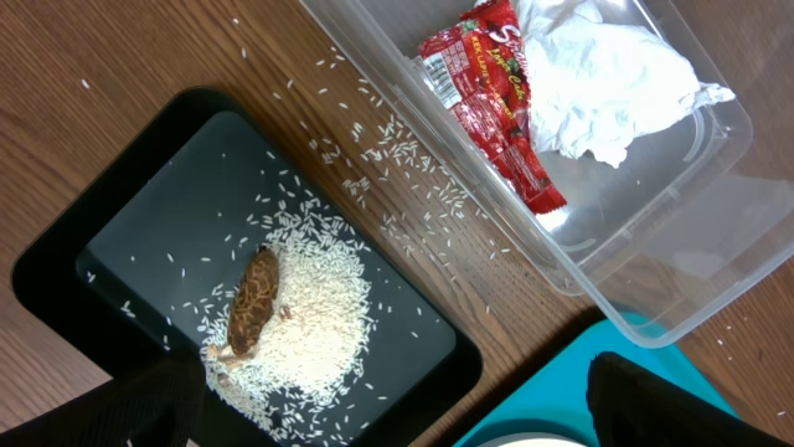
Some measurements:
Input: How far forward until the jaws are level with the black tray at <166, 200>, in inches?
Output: The black tray at <166, 200>: 7.5 inches.
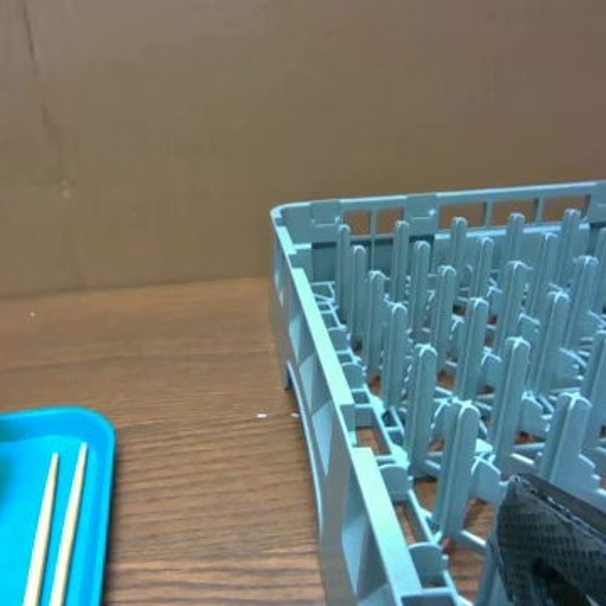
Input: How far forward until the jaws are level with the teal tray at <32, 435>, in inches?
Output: The teal tray at <32, 435>: 9.6 inches.
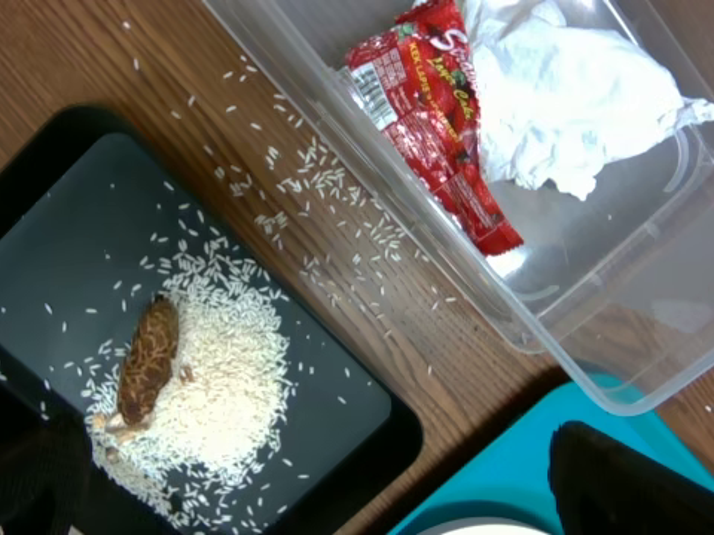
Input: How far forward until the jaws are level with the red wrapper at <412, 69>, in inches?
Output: The red wrapper at <412, 69>: 7.7 inches.
